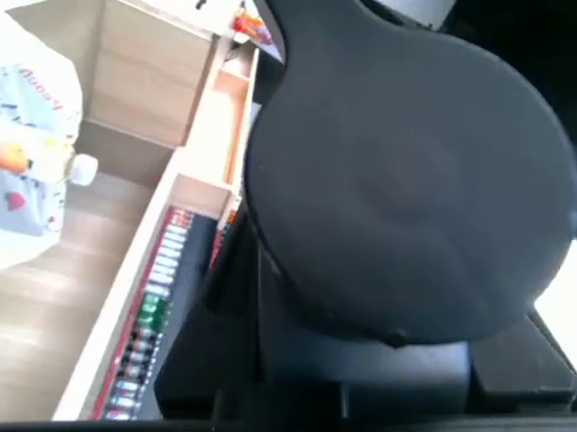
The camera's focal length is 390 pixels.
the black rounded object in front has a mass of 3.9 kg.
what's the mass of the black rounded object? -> 3.9 kg
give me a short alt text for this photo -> close-up of a smooth black rounded object over light wooden compartments with a bag and bottle nearby.
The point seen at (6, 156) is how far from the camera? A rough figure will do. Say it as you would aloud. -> four hundred eighty-two millimetres
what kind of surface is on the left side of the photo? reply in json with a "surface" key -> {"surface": "light wood"}
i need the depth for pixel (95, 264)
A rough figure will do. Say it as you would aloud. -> eight hundred twenty-six millimetres
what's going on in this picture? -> a big black rounded object blocks much of the view, with an open wooden drawer or box beside it holding a row of small colorful items, and a white printed bag and a bottle off to the left.
